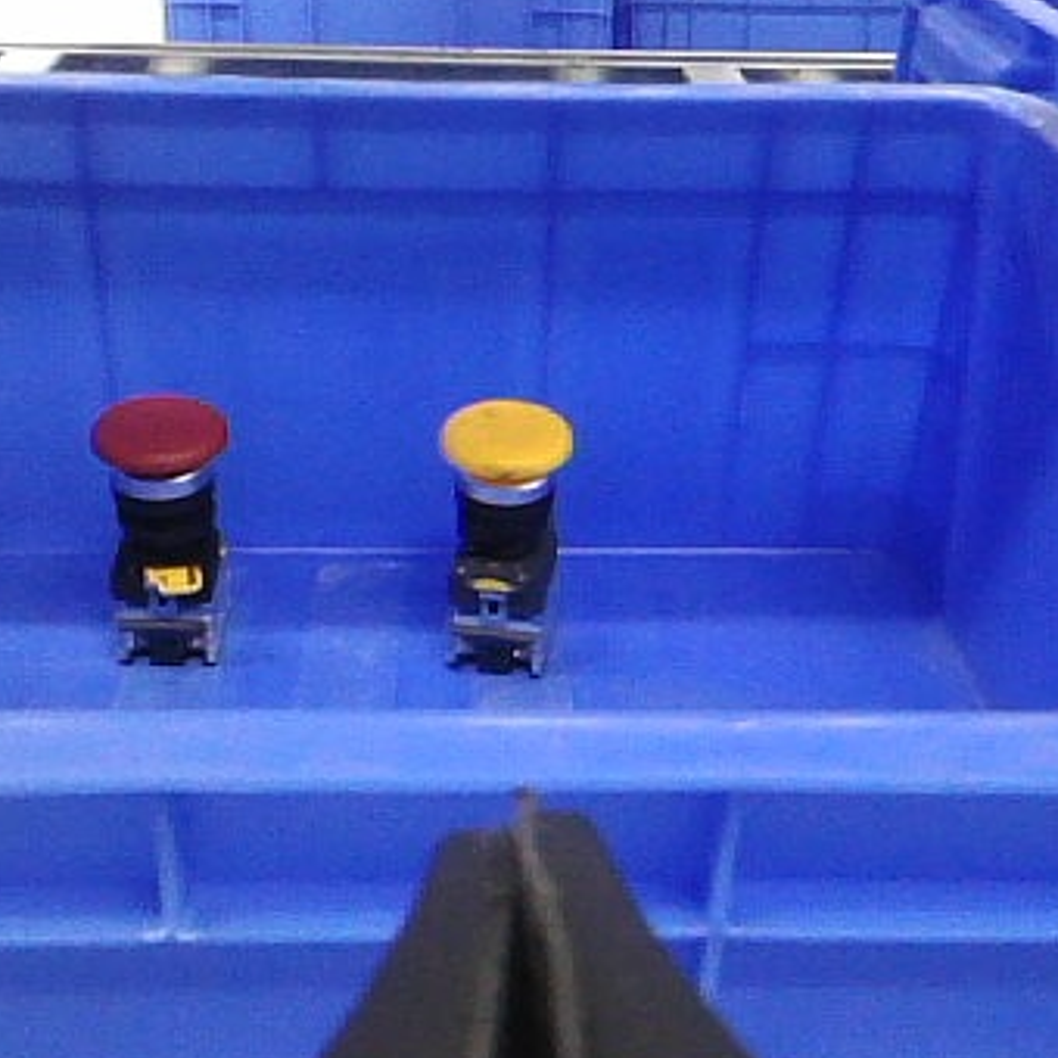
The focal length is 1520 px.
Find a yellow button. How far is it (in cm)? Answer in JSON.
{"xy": [508, 440], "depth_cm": 40.8}
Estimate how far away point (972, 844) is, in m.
0.183
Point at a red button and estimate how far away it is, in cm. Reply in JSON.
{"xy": [160, 434], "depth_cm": 40.9}
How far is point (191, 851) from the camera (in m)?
0.180
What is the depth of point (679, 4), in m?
1.056
